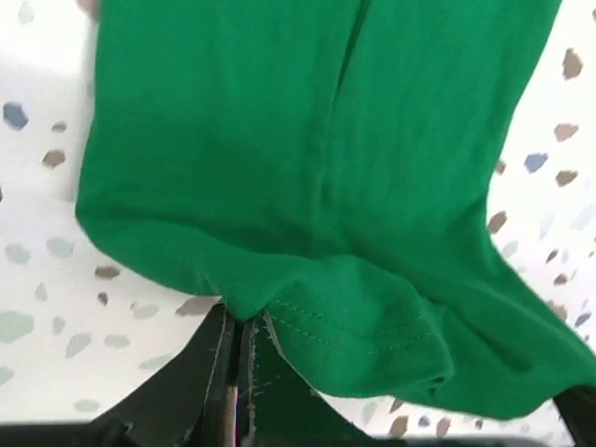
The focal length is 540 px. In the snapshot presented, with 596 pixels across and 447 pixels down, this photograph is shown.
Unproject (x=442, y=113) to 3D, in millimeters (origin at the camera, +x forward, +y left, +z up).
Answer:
(278, -73, 56)

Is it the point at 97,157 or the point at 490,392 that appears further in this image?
the point at 490,392

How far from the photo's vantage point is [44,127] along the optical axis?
0.199 metres

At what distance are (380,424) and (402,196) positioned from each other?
0.154 meters

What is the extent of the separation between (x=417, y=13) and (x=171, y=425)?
0.231 meters

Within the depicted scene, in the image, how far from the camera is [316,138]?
0.248 metres

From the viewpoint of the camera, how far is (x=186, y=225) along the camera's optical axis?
230 mm

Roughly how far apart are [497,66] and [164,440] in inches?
10.61

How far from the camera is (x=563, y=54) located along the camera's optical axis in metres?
0.307

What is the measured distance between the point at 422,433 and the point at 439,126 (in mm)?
210

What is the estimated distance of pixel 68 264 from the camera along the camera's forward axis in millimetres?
219

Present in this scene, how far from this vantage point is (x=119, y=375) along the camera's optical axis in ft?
0.811

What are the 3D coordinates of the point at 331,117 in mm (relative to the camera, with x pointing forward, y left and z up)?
(249, -15, 48)

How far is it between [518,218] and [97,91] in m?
0.254

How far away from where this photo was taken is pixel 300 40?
9.12 inches

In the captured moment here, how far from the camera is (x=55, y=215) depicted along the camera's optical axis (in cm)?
21.1

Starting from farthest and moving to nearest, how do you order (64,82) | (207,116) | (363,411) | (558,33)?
(363,411) → (558,33) → (207,116) → (64,82)

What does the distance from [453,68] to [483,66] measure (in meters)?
0.019

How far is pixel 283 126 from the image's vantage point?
0.241 m

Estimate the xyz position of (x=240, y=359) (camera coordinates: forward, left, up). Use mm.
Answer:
(105, 11, -27)

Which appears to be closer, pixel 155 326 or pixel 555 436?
pixel 155 326

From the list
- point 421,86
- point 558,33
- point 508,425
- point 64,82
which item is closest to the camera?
point 64,82
